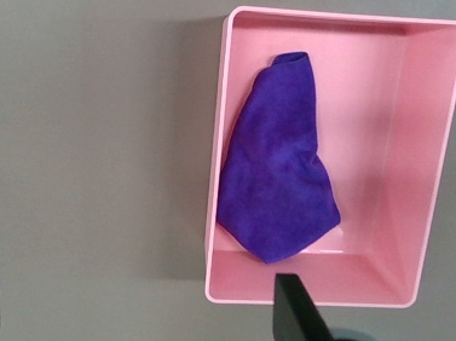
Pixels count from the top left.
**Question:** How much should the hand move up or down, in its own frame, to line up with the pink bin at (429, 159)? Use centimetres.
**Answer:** For the arm to point straight at the pink bin at (429, 159), its up/down shift in the gripper frame is 3.0 centimetres down.

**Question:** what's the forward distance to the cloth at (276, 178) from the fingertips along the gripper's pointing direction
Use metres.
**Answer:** The gripper's remaining advance to be level with the cloth at (276, 178) is 0.395 metres.

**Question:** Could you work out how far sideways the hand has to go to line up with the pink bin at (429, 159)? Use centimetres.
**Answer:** The left-right offset of the pink bin at (429, 159) with respect to the end effector is 29.4 centimetres right.

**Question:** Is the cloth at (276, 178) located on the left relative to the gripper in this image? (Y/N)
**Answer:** N

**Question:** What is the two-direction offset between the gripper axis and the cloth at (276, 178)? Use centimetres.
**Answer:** In the gripper's own frame, pointing the fingers straight at the cloth at (276, 178) calls for a shift of 14.0 centimetres right and 6.5 centimetres down.

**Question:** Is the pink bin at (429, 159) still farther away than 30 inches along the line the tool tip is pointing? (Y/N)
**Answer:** N

